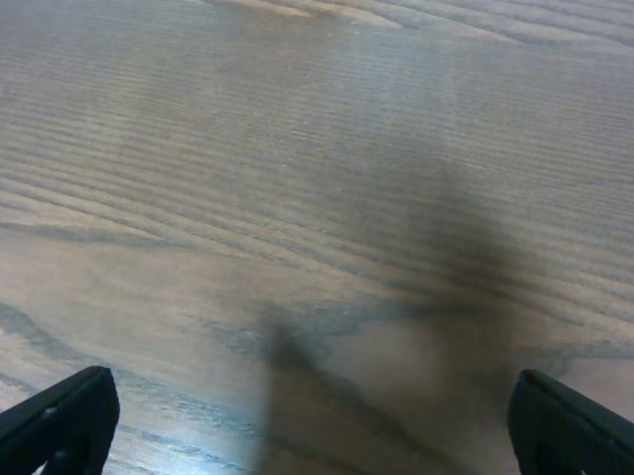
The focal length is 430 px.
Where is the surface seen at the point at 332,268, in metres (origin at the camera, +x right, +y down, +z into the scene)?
(0.007, 0.015, 0.209)

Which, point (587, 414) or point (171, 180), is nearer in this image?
point (587, 414)

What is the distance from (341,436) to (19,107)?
0.271m

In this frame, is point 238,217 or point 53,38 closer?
point 238,217

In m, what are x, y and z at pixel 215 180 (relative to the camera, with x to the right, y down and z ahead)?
(-0.055, -0.031, 0.233)

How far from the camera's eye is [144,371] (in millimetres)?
190

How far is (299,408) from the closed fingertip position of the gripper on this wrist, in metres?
0.095

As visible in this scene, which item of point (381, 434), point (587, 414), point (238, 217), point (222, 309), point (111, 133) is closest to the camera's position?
point (587, 414)

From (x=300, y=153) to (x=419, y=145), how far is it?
0.217 feet

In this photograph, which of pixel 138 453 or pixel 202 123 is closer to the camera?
pixel 138 453

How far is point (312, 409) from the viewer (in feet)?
0.594

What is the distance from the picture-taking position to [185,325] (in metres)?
0.199

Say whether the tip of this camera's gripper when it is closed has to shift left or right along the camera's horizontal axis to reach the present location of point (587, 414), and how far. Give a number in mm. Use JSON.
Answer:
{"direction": "right", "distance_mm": 48}

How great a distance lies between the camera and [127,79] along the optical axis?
27.0cm

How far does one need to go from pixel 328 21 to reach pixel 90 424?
277 mm

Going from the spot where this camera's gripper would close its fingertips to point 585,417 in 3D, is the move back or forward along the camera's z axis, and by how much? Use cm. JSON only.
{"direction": "back", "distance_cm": 2.4}

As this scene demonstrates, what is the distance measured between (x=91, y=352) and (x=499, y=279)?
7.61 inches

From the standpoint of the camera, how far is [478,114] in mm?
247

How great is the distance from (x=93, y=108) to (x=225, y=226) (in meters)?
0.124

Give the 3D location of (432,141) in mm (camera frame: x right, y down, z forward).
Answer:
(64, -53, 240)

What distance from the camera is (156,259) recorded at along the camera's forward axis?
0.703 feet

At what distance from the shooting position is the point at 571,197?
22.1cm

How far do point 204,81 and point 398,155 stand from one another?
13.0cm

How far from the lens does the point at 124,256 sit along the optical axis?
0.215 meters

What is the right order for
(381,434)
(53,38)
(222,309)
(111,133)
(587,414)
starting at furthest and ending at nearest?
(53,38) > (111,133) > (222,309) > (381,434) > (587,414)

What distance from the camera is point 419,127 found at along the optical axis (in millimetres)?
244

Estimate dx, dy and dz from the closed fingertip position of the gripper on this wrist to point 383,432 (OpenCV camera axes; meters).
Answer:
(0.030, 0.046, 0.081)
